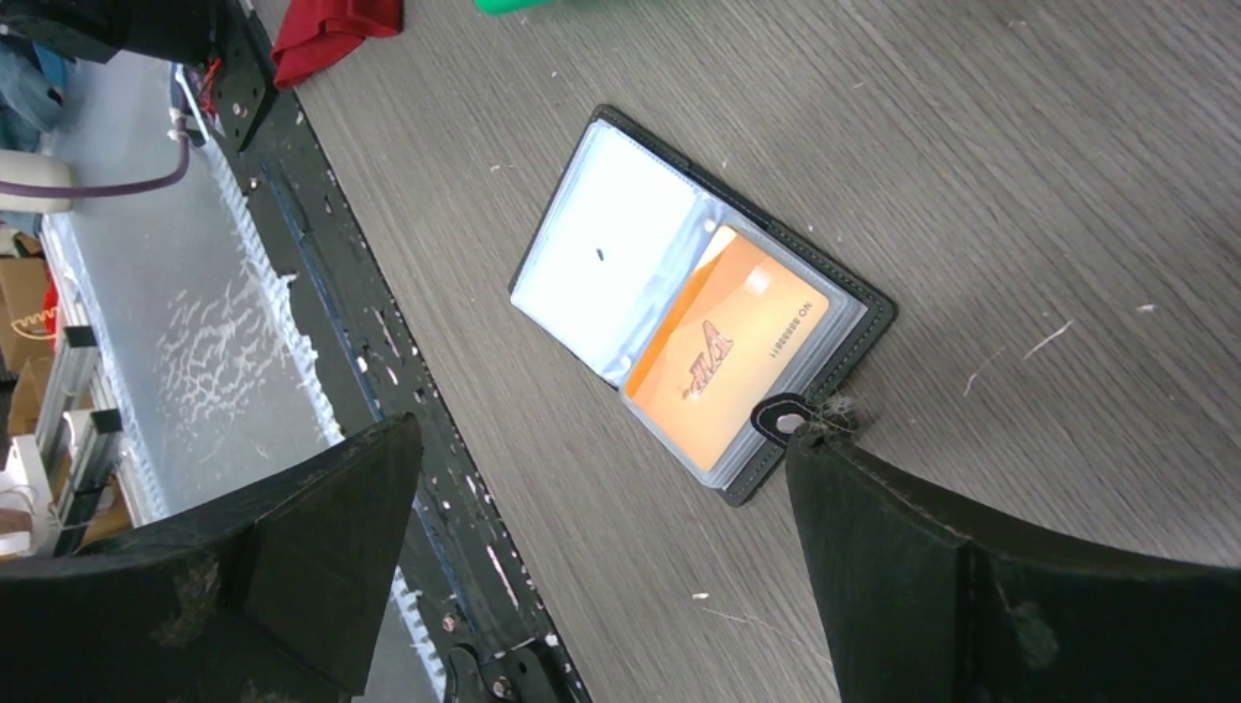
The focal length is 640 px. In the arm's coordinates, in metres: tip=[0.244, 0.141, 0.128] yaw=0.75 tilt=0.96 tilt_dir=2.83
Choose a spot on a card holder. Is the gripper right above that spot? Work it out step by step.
Card holder: at (653, 211)
Spot straight below the gripper: (766, 389)
Offset right in the picture ~ -0.051 m
Offset up in the picture ~ 0.070 m
Picture right, in the arm's axes = (cos(yaw), sin(yaw)) = (cos(0.75), sin(0.75)) = (0.732, 0.682)
Picture up, in the arm's axes = (-sin(yaw), cos(yaw)) = (-0.682, 0.732)
Move = offset right * picture right + offset up * picture up = -0.051 * (0.732, 0.682) + 0.070 * (-0.682, 0.732) = (-0.085, 0.016) m
Target = tip + move = (0.244, 0.141) + (-0.085, 0.016) = (0.159, 0.157) m
Distance to move = sqrt((-0.085)**2 + 0.016**2) = 0.086 m
Lined up (within 0.02 m)? 0.086 >= 0.02, so no
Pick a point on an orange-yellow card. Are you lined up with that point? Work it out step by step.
Orange-yellow card: at (747, 311)
Spot straight below the gripper: (766, 389)
Offset right in the picture ~ -0.008 m
Offset up in the picture ~ 0.029 m
Picture right, in the arm's axes = (cos(yaw), sin(yaw)) = (cos(0.75), sin(0.75)) = (0.732, 0.682)
Picture up, in the arm's axes = (-sin(yaw), cos(yaw)) = (-0.682, 0.732)
Move = offset right * picture right + offset up * picture up = -0.008 * (0.732, 0.682) + 0.029 * (-0.682, 0.732) = (-0.026, 0.016) m
Target = tip + move = (0.244, 0.141) + (-0.026, 0.016) = (0.218, 0.157) m
Distance to move = sqrt((-0.026)**2 + 0.016**2) = 0.031 m
Lined up (within 0.02 m)? 0.031 >= 0.02, so no
